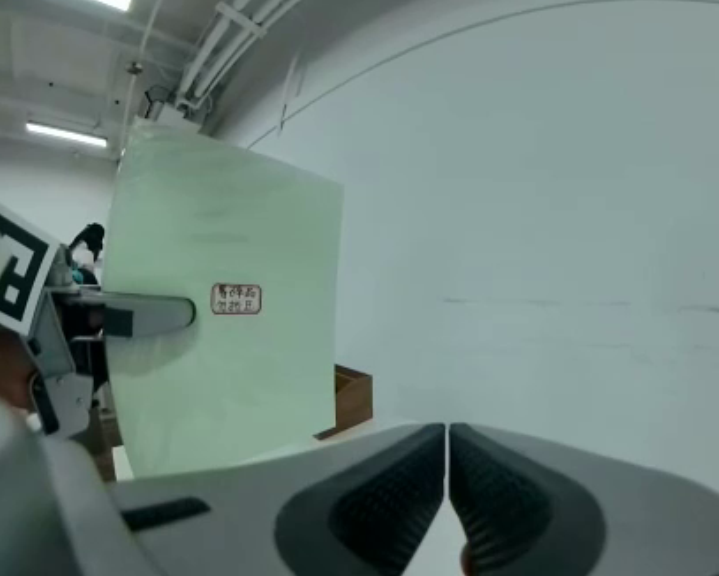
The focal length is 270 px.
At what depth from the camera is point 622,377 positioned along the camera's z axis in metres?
0.416

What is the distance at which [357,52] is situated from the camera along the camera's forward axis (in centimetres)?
125.2

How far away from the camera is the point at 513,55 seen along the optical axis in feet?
2.096

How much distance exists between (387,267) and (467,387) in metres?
0.489

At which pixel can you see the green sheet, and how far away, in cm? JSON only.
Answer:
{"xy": [223, 371], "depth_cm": 27.2}

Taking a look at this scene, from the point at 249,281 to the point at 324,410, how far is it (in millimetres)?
193

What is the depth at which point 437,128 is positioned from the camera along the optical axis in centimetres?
83.6

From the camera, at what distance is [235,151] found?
0.255 m

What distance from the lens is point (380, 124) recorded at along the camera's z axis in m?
1.032

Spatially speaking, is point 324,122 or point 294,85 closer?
point 324,122

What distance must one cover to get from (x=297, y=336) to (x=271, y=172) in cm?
18.8

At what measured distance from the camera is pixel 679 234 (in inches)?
12.89

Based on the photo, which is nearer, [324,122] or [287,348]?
[287,348]

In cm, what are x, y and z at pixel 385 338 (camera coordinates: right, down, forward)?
(8.9, 17.9, 93.9)

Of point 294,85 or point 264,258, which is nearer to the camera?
point 264,258

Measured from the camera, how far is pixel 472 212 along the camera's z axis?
0.728 meters

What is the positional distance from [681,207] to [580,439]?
66.4 cm

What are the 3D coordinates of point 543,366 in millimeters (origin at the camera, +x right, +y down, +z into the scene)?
(466, 212, 563)
